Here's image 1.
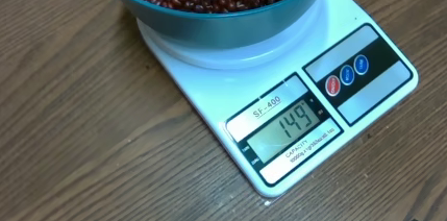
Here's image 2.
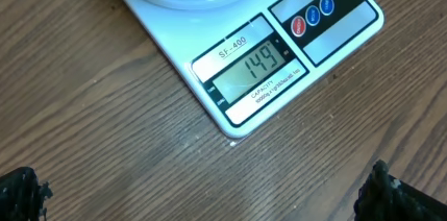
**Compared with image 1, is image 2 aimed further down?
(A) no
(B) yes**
B

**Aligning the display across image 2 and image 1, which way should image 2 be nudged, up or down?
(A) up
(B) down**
B

